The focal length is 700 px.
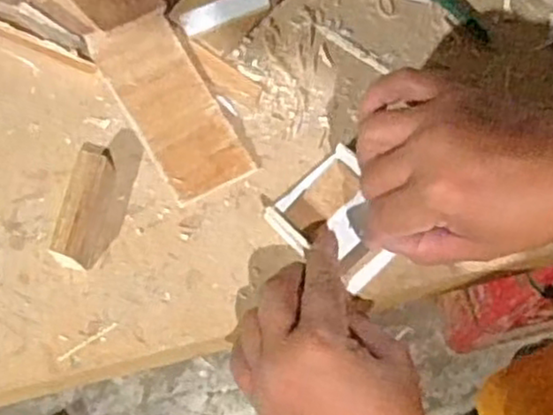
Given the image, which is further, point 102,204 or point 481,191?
point 102,204

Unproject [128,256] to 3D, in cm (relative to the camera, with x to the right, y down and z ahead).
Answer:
(-9.2, 3.1, 43.1)

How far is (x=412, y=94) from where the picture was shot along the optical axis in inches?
14.51

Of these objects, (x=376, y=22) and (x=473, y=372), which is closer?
(x=376, y=22)

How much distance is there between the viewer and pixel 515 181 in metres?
0.330

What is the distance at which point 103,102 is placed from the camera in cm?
46.3

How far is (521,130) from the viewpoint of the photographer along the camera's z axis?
0.339 metres

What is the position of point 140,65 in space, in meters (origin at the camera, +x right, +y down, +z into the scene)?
(-0.086, -0.089, 0.454)

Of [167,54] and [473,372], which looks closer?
[167,54]

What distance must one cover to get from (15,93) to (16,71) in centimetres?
1.6

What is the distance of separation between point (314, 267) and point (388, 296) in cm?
7.1

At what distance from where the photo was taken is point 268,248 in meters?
0.428

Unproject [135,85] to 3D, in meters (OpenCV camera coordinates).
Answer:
(-0.089, -0.076, 0.449)

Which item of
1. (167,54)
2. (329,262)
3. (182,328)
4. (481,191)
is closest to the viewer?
(481,191)

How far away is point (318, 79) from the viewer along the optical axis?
46.1cm

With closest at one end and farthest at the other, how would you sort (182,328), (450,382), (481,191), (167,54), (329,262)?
(481,191)
(329,262)
(182,328)
(167,54)
(450,382)

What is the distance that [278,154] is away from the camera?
17.62 inches

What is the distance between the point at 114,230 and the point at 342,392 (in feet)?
0.612

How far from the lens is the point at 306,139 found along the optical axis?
44.9cm

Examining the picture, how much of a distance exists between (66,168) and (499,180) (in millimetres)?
270

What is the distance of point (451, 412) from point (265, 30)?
2.925ft

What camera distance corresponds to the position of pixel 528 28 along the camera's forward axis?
0.463 m

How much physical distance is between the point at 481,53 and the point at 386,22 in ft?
0.210
